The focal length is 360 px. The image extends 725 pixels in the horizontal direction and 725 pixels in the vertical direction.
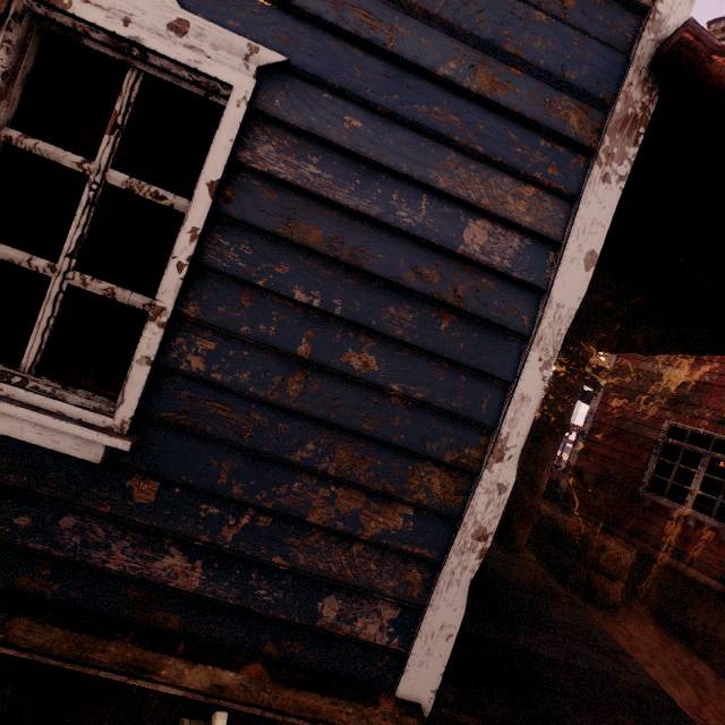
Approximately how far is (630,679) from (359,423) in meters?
2.72

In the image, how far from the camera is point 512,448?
1590mm

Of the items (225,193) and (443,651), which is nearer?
(225,193)

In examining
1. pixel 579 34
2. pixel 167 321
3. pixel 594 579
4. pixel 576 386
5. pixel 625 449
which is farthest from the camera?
pixel 625 449

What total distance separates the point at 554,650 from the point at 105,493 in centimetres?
285

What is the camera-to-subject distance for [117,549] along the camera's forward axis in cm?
145

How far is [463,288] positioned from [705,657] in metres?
7.70

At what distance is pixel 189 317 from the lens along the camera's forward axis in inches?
56.5

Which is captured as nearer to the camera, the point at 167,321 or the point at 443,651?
the point at 167,321

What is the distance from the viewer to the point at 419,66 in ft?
4.86

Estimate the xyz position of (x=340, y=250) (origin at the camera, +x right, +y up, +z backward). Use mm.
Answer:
(-91, 457, -1485)

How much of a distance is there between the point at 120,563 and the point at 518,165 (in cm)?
232

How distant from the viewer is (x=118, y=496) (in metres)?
1.44

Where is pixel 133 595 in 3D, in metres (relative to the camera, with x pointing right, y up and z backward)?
(-0.93, -0.95, -1.47)

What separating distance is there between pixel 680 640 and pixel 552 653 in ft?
18.3

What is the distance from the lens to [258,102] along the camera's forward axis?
1425 millimetres

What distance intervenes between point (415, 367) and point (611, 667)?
2.66 meters

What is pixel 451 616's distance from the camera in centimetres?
159

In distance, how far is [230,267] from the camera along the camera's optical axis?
1.44m

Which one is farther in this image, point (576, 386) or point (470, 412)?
point (576, 386)

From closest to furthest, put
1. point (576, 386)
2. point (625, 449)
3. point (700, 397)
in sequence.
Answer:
point (576, 386) < point (700, 397) < point (625, 449)

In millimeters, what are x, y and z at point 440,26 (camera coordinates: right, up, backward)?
(321, 1390, -1500)

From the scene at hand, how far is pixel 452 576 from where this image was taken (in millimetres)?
1581
